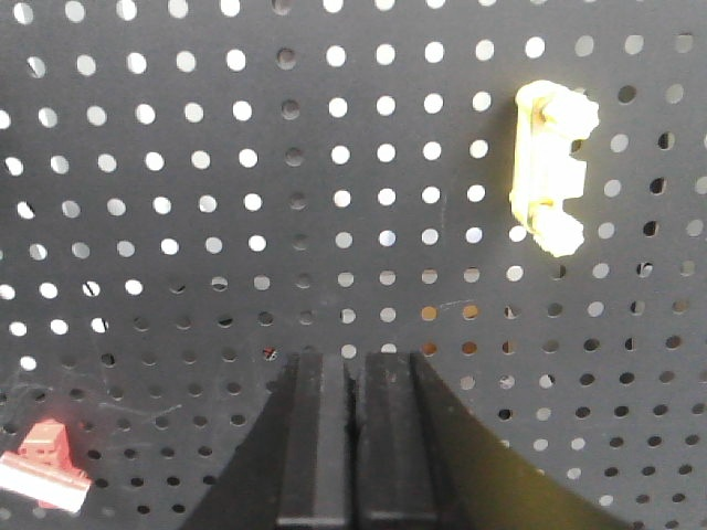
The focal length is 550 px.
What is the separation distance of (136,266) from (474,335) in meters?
0.13

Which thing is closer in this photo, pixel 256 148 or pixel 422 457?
pixel 422 457

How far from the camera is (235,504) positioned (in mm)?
69

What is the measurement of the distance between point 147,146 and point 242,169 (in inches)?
1.29

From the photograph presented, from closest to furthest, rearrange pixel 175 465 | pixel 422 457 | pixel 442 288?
pixel 422 457 → pixel 442 288 → pixel 175 465

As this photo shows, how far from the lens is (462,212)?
198 mm

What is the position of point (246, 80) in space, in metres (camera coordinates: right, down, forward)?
(-0.035, -0.055, 0.181)

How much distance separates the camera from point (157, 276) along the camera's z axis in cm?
20.7

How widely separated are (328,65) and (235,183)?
0.168 feet

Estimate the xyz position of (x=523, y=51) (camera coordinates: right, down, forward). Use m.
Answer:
(0.055, -0.063, 0.179)

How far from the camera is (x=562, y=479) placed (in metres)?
0.24

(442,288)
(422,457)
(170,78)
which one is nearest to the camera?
(422,457)

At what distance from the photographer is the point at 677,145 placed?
0.623 ft

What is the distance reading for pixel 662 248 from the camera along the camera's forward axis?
202 millimetres

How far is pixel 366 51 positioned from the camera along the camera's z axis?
178mm

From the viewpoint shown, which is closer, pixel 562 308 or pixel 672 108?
pixel 672 108

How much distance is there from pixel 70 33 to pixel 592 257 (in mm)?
193

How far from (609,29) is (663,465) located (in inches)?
7.10

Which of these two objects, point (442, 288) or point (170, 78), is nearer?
point (170, 78)

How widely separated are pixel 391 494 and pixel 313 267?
0.13m

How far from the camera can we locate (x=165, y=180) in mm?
193

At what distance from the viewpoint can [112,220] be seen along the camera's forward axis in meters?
0.20

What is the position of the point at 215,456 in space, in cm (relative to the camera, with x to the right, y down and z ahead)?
(-5.9, 9.0, 23.9)
